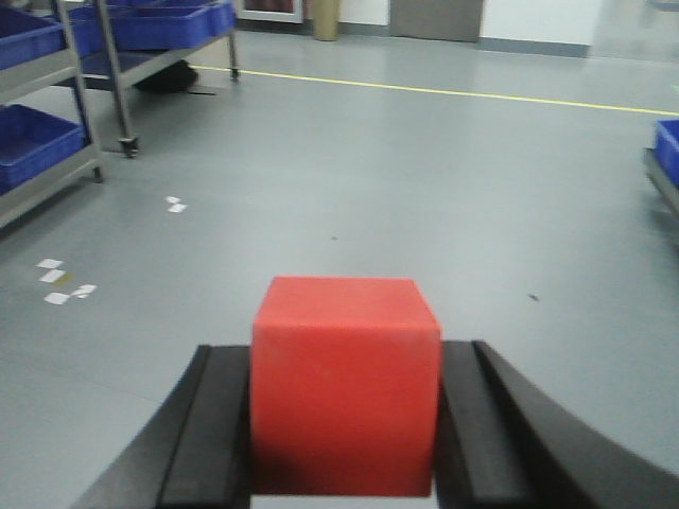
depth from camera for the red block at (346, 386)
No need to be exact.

10 centimeters.

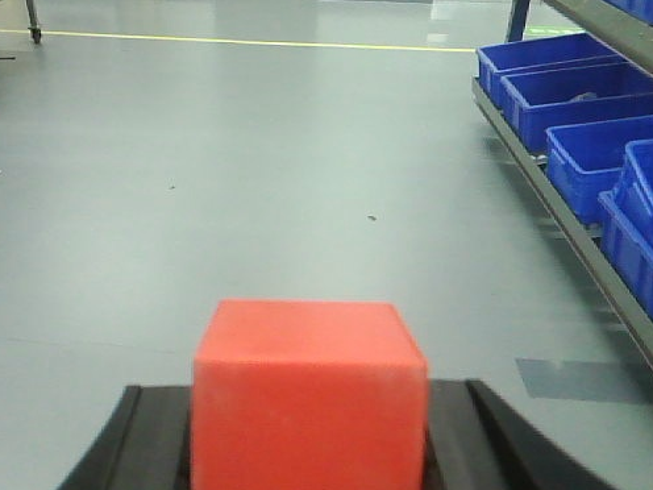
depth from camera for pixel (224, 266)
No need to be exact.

186 centimeters.

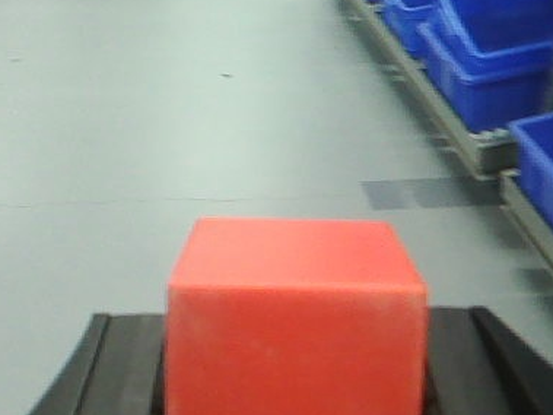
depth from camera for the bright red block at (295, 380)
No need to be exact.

10 centimeters.

